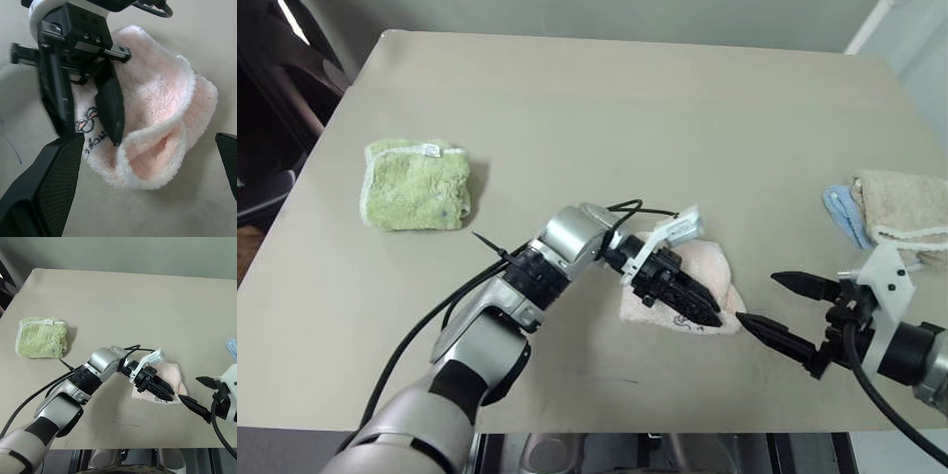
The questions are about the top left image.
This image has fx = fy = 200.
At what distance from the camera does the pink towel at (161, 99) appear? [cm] Close to 17.1 cm.
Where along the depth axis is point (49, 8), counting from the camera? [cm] It's 14.6 cm away.
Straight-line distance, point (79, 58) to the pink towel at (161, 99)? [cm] 7.7 cm
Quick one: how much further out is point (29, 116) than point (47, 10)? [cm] by 9.1 cm
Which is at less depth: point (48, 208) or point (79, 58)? Point (48, 208).
